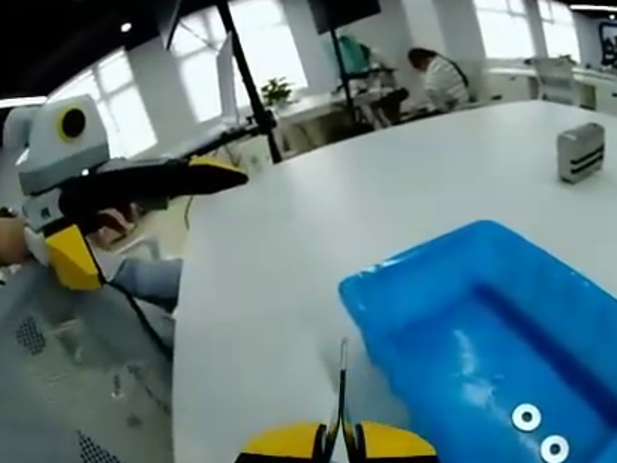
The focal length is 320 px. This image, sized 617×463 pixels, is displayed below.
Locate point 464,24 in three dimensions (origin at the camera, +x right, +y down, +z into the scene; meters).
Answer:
(1.832, -2.670, 2.979)

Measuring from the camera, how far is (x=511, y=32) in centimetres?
362.2

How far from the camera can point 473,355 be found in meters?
0.162

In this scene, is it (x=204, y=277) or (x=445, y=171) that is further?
(x=445, y=171)

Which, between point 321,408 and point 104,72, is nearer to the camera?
point 321,408

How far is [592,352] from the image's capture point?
110mm

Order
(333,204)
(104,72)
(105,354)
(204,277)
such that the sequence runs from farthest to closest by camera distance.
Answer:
1. (104,72)
2. (333,204)
3. (204,277)
4. (105,354)

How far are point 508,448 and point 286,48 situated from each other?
451.8 cm

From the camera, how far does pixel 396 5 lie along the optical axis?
3605mm

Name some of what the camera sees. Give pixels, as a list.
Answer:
- tweezers (343, 388)

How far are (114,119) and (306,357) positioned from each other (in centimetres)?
458.4

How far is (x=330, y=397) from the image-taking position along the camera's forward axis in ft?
0.570

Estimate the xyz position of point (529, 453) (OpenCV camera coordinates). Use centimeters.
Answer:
(10.6, 10.5, 9.6)

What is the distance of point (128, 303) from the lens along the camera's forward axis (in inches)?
10.38

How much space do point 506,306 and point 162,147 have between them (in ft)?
14.549

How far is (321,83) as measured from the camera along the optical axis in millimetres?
4059

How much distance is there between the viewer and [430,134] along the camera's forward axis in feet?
2.097

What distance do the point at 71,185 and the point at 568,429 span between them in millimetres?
359
